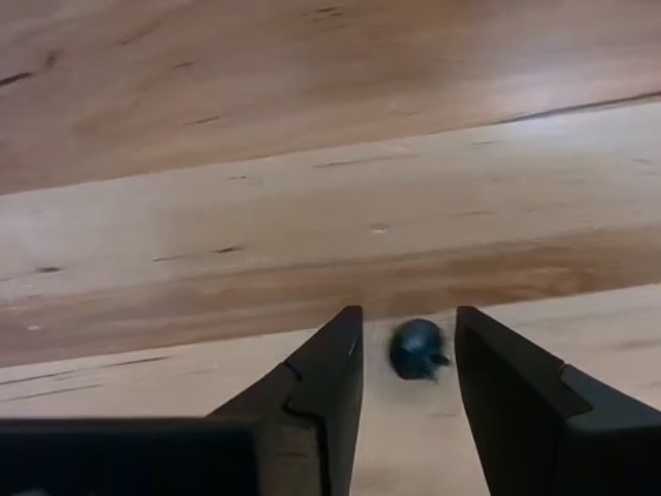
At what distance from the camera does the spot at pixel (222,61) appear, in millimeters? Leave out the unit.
94
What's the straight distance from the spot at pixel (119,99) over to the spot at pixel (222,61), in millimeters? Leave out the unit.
24
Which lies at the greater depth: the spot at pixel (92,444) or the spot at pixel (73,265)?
spot at pixel (73,265)
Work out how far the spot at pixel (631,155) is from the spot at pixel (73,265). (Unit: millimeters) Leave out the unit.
132
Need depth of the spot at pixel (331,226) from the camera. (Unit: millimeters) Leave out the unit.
104
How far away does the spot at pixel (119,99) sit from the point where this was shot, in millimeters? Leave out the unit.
98
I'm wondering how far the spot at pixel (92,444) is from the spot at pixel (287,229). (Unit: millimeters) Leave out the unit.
72
